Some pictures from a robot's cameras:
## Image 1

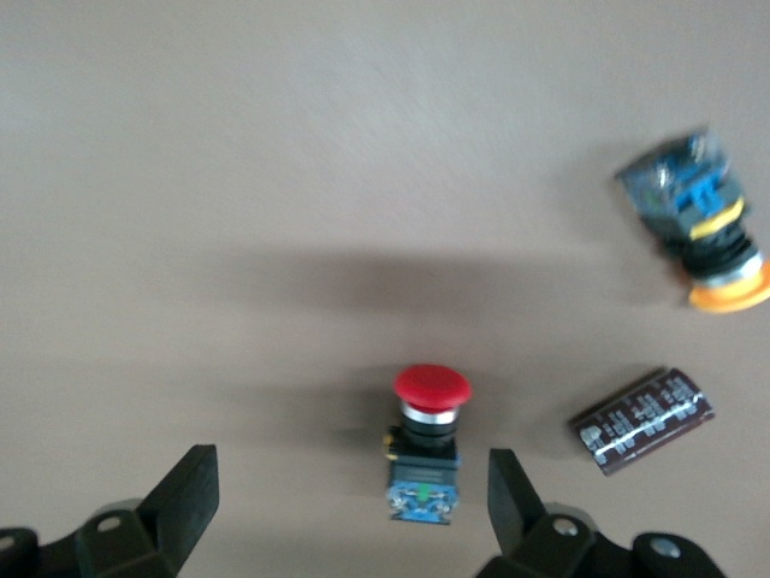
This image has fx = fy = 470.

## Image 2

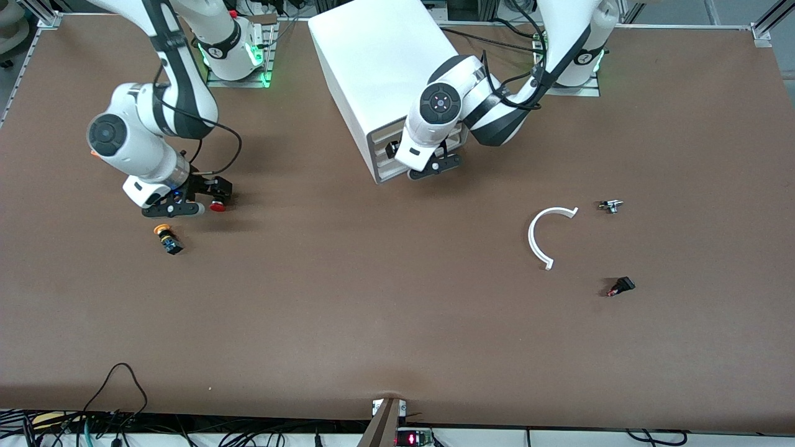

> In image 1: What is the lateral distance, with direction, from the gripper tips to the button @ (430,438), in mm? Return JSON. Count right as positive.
{"right_mm": 32}
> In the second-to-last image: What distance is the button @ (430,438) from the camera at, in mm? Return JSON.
{"value_mm": 228}
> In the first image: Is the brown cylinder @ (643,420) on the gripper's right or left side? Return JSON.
{"value": "right"}
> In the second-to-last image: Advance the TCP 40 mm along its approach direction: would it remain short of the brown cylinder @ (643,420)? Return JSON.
{"value": true}
